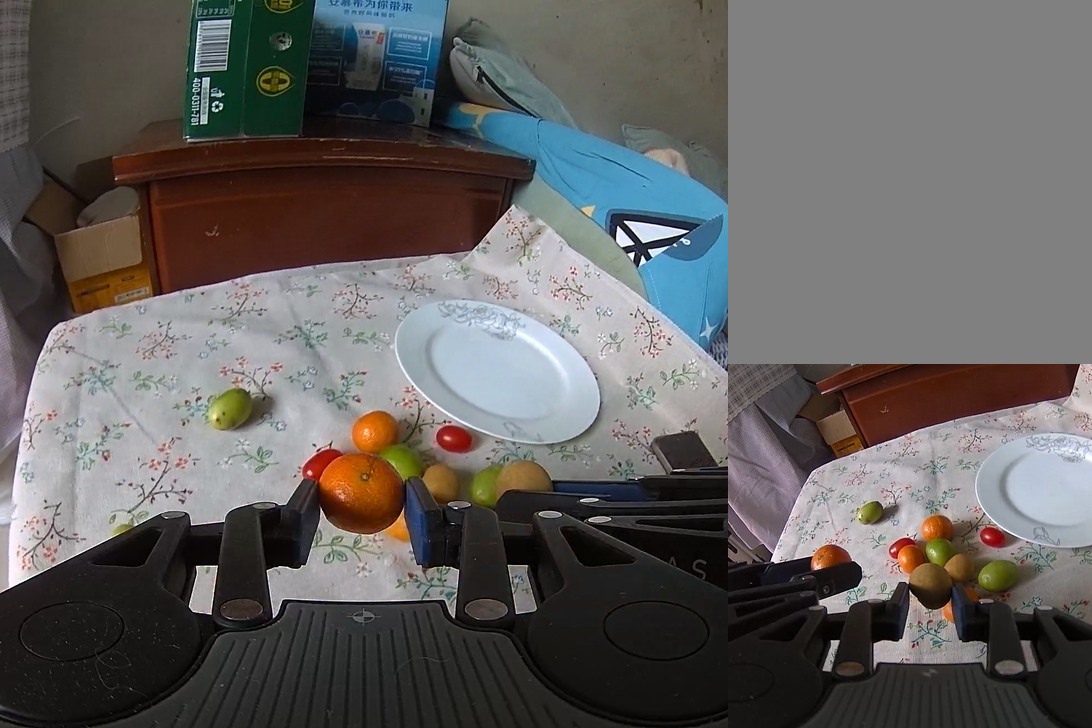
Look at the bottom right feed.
The white plate at (1057,489) or the green fruit at (870,512), farther from camera?
Answer:
The green fruit
For a two-finger grasp, how wide is the brown kiwi-like fruit at (930,585)?
Answer:
21 mm
need distance the white plate at (1057,489) to the brown kiwi-like fruit at (930,585)
Answer:
230 mm
